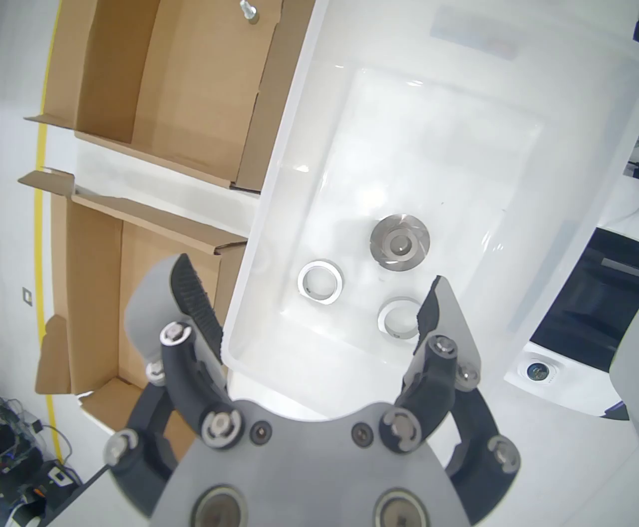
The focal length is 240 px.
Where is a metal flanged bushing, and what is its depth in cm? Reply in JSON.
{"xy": [400, 240], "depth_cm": 21.9}
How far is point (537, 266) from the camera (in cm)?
21.1
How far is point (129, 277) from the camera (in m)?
0.344
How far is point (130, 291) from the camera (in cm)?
34.9
